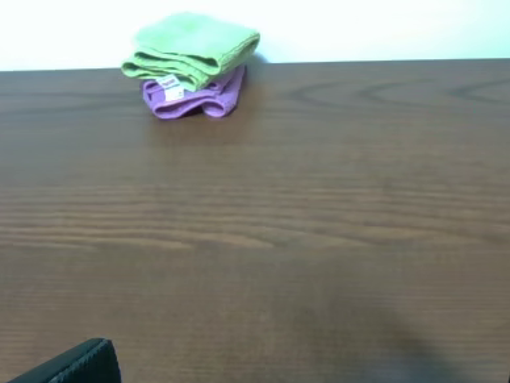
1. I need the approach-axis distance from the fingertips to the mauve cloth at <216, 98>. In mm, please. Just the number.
398
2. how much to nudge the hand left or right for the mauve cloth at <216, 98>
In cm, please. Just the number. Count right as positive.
-10.4
